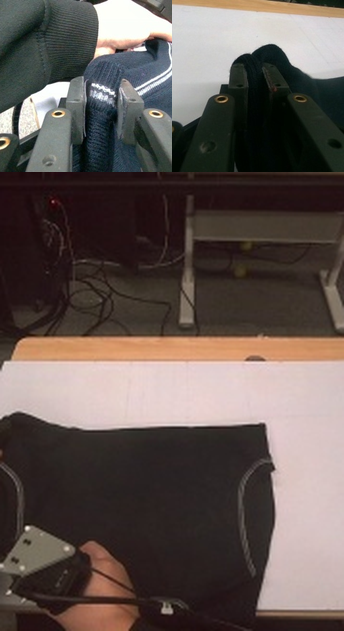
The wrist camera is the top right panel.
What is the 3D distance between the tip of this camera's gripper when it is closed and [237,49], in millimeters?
135

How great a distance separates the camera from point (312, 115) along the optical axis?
66 mm

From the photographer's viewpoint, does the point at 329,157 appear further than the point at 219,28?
No

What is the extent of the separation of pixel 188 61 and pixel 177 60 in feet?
0.043

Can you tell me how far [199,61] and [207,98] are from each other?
0.188ft

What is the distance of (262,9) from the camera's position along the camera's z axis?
36.4 centimetres

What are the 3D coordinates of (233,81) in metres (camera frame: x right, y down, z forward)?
(-0.014, -0.002, 0.086)

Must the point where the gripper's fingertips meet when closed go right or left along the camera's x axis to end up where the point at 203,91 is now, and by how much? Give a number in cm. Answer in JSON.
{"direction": "left", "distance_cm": 5.7}

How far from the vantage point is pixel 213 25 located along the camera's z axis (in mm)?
250

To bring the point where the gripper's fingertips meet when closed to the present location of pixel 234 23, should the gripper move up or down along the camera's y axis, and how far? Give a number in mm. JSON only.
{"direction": "up", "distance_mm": 106}

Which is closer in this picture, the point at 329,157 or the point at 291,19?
the point at 329,157

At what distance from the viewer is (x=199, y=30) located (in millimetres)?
233

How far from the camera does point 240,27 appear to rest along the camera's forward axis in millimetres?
267

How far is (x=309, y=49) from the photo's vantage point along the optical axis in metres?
0.286

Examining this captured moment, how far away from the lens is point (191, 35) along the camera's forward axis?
222 mm

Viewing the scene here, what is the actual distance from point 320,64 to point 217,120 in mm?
244

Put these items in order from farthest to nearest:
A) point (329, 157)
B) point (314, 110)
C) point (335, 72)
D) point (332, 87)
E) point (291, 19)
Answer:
point (291, 19), point (335, 72), point (332, 87), point (314, 110), point (329, 157)

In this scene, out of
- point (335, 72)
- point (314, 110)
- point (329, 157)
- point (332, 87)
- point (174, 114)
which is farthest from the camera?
point (335, 72)

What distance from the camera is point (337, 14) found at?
1.607 ft

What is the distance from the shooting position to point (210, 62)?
20.0cm

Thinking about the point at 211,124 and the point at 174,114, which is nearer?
the point at 211,124

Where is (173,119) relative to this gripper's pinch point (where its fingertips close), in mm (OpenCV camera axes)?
(-78, 37, 37)

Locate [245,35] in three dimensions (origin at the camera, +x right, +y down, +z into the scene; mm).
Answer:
(-21, -84, 258)

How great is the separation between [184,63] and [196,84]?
3.6 centimetres

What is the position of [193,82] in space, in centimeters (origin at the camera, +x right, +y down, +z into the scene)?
(-7.5, -0.4, 17.5)

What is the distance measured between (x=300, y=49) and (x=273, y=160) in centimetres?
22.6
